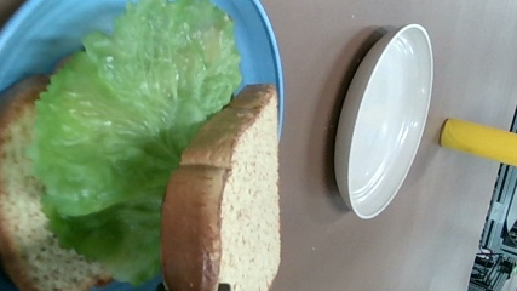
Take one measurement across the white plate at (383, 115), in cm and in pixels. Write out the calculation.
Actual size ≈ 19.6 cm
Edges: (358, 216), (405, 27)
Size in pixels = √((405 - 358)² + (216 - 27)²) = 195 px
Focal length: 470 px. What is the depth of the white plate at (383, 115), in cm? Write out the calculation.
Distance = focal length · actual size / size in pixels = 470 · 19.6 / 195 = 47.2 cm
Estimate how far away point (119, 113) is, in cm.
17.7
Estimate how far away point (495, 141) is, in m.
0.69
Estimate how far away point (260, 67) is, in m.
0.29
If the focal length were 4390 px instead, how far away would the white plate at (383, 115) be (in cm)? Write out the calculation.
Distance = focal length · actual size / size in pixels = 4390 · 19.6 / 195 = 441.3 cm
